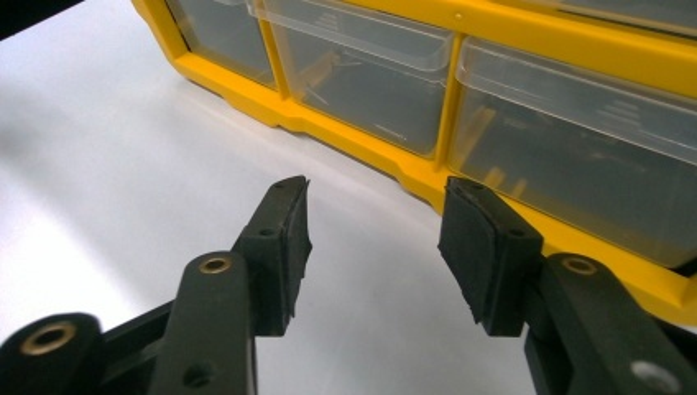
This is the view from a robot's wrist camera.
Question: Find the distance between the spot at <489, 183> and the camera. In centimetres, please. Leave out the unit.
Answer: 19.0

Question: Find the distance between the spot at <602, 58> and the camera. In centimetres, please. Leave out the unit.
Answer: 11.2

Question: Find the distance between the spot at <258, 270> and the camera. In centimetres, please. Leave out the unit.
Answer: 7.7

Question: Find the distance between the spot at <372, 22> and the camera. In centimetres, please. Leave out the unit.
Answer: 15.6

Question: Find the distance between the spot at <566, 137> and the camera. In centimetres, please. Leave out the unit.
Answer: 14.4

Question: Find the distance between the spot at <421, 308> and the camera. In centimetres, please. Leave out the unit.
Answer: 18.3

